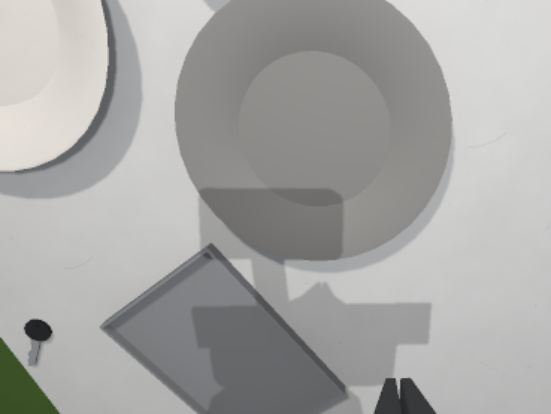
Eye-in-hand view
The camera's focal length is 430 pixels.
Q: How far would I have to move to get from the plate at (312, 118) to the tray at (224, 350) in a straight line in cm? Number only.
A: 22.7
Q: Looking at this photo, what's the depth of the plate at (312, 118) in cm? Number only.
A: 31.8
Q: From the camera's point of view, is the spot at pixel (191, 314) more than 90cm away?
A: No
